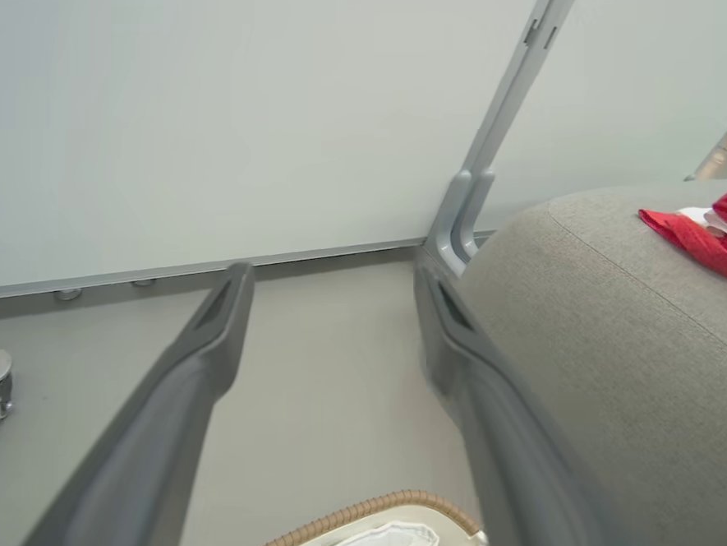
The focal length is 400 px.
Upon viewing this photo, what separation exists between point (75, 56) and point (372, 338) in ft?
1.837

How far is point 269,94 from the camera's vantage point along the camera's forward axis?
18.64 inches

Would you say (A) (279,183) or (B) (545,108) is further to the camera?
(B) (545,108)

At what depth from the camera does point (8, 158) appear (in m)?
0.370

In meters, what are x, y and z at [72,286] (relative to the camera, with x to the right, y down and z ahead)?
(-0.396, 0.020, 0.509)

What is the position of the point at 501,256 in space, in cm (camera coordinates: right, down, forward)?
(17.2, -2.1, 52.1)

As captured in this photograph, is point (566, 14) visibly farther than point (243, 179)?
Yes

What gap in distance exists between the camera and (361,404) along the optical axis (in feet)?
1.952

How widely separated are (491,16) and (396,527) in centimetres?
64.6

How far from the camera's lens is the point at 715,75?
3.232 ft

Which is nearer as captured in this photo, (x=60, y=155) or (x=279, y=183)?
(x=60, y=155)

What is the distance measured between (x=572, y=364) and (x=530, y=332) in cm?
5.3

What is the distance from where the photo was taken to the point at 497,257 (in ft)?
1.726

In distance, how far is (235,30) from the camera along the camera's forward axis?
407 millimetres

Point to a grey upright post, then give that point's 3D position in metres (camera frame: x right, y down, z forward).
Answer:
(494, 135), at (0.237, -0.251, 0.743)

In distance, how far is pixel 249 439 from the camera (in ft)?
1.655

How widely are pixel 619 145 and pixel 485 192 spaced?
0.414 meters

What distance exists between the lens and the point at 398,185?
70.2cm
